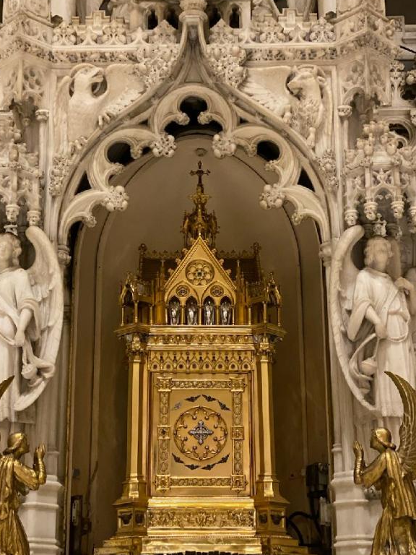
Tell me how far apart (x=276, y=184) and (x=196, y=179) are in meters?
2.06

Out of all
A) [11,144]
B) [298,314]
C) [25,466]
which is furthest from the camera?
[298,314]

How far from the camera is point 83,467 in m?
9.16

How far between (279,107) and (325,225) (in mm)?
1044

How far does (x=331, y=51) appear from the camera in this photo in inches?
341

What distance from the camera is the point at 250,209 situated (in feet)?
33.6

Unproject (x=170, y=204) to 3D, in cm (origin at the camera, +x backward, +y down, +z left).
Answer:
(-1031, -71, 37)

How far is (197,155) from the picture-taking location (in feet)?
33.2

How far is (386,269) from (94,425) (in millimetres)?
2975

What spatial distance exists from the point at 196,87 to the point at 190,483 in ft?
10.8

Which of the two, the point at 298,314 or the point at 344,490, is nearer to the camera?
the point at 344,490

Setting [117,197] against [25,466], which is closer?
[25,466]

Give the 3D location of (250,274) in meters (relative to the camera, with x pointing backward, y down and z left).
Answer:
(-9.86, -0.02, -0.40)

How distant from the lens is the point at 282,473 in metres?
9.56

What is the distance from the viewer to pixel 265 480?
885 cm

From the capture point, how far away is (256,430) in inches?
358

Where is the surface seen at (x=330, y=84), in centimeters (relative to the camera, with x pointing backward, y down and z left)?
(-861, -156, -99)

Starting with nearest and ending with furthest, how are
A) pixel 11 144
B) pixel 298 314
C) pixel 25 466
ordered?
1. pixel 25 466
2. pixel 11 144
3. pixel 298 314

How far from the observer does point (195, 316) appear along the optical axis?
9386 mm

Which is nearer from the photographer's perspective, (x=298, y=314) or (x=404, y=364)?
(x=404, y=364)

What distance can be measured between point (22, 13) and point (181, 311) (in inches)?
113

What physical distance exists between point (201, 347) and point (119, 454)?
1.28 m

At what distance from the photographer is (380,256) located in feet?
26.2
